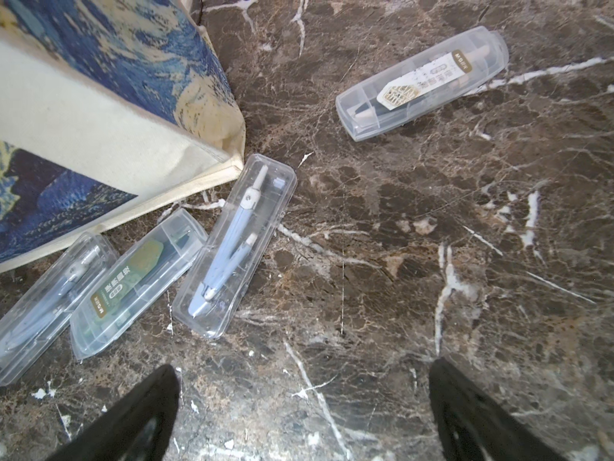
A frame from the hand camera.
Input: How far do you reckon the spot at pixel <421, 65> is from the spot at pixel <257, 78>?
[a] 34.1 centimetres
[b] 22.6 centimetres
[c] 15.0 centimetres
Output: [c]
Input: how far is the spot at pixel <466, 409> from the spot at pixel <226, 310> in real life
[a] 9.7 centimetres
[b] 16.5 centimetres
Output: [b]
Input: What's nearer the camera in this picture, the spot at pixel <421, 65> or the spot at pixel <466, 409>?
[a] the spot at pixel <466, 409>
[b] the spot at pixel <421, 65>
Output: [a]
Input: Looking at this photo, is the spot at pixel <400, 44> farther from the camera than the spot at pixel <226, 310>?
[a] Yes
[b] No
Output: [a]
